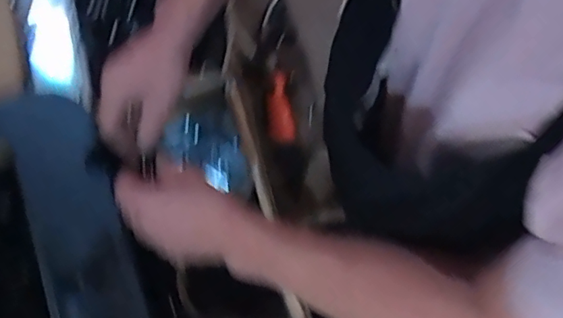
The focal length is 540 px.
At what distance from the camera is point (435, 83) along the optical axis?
37.5cm

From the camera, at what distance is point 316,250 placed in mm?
483

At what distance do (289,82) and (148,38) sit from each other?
42.3cm

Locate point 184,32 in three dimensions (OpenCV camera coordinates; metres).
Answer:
(-0.102, -0.133, 0.565)

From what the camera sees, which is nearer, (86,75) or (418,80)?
(418,80)

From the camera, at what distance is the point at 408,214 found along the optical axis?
1.437ft

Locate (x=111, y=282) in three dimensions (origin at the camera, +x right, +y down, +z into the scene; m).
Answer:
(-0.201, 0.146, 0.638)

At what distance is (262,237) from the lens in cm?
49.8

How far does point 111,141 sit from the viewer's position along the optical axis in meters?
0.59

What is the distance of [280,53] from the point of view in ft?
3.12

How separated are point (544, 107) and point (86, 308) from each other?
0.54 meters

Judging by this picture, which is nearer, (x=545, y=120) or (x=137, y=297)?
(x=545, y=120)

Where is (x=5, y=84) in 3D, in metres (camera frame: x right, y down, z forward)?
(-0.525, -0.141, 1.027)

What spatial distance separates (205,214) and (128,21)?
1.492ft

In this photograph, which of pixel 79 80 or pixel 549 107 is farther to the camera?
pixel 79 80

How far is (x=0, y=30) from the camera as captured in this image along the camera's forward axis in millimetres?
942

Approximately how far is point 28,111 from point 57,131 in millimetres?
60

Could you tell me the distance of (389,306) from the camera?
1.469 feet

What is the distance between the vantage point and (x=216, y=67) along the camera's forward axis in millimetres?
755

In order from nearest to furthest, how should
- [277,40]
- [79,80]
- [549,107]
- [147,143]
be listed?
[549,107], [147,143], [79,80], [277,40]

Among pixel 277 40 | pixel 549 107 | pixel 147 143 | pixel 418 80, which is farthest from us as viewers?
pixel 277 40

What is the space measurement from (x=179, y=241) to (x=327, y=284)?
0.17 m

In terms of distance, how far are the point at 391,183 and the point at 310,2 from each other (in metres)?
0.60
